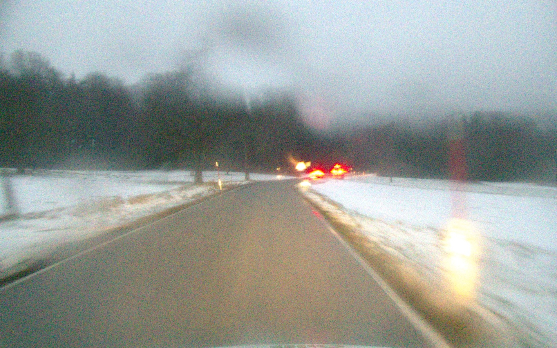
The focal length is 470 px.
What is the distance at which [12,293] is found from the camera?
6052 mm

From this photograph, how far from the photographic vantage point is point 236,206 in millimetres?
19874

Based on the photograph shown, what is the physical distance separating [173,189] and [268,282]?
25.6 m

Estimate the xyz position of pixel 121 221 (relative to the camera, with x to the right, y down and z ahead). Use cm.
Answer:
(-507, 150, 1467)

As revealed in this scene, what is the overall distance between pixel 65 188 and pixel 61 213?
15.6m

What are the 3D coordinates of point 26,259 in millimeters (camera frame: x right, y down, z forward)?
(-4619, 1523, 8437)

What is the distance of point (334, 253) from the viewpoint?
8.94m

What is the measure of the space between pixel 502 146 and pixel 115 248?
721 centimetres

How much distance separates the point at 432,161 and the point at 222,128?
39.5 metres

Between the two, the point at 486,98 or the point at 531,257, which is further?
the point at 531,257

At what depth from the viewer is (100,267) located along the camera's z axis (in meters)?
7.51

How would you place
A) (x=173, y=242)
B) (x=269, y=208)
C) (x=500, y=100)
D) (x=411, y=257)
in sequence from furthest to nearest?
(x=269, y=208), (x=173, y=242), (x=411, y=257), (x=500, y=100)

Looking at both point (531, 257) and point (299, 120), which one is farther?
point (299, 120)

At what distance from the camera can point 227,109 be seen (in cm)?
4697

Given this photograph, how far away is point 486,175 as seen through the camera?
20.0ft

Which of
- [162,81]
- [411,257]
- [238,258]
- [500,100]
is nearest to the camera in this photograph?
[500,100]

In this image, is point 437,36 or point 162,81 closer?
point 437,36

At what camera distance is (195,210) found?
684 inches

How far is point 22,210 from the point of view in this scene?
15.5 meters

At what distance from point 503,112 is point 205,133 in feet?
134

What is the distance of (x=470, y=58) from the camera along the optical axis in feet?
19.9

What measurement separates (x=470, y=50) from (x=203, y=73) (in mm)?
38437

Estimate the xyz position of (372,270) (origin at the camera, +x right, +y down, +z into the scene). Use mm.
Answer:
(1409, 1487, 7387)
